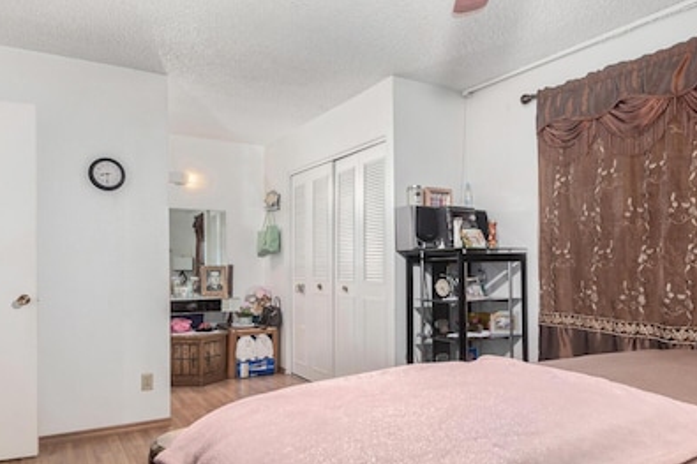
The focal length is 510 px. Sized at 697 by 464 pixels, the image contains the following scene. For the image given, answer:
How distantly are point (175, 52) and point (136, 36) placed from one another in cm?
25

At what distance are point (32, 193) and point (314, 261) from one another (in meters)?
2.24

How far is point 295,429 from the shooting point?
1.00m

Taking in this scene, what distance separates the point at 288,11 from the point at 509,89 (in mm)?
1572

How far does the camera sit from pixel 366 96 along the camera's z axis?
3.77 meters

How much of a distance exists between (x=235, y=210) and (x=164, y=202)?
70.8 inches

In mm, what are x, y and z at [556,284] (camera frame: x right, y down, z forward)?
(1198, 310, 2897)

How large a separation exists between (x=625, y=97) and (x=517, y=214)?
0.94 meters

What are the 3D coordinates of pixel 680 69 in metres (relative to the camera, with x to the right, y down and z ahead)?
(1.53, -0.74, 2.37)

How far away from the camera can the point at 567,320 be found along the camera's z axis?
2.82m

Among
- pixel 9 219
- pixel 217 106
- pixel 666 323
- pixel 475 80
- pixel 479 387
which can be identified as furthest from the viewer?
pixel 217 106

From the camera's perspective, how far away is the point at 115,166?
3.34 metres

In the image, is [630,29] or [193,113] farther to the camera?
[193,113]

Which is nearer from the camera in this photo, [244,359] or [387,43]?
[387,43]

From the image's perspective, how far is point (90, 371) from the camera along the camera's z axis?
3209 millimetres

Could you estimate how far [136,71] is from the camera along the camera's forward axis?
3.47 m

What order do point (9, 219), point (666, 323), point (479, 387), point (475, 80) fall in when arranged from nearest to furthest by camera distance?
point (479, 387), point (666, 323), point (9, 219), point (475, 80)

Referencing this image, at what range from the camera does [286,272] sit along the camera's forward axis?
4.99 metres

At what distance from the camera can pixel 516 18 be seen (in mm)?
2672

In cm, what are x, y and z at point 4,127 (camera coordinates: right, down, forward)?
(-188, -56, 288)

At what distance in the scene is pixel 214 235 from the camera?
511 centimetres

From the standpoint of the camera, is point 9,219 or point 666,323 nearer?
point 666,323

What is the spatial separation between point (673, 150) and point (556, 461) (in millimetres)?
2100
